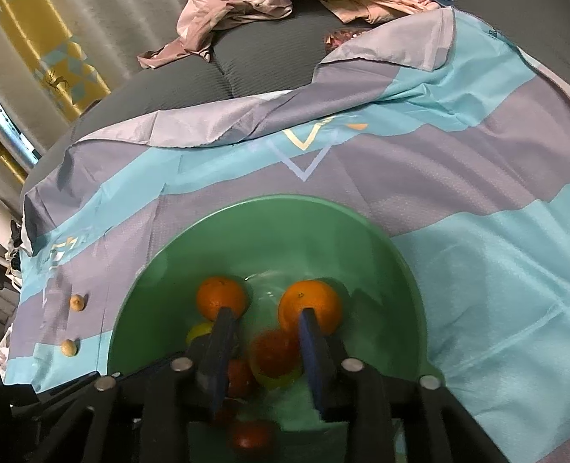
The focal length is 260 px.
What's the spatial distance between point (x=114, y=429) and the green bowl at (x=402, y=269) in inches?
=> 5.3
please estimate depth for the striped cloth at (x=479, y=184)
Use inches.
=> 9.0
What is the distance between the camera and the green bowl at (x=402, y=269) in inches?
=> 4.7
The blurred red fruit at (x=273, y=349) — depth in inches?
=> 6.0
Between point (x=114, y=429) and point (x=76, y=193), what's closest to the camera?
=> point (x=114, y=429)
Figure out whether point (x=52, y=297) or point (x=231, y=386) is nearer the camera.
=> point (x=231, y=386)
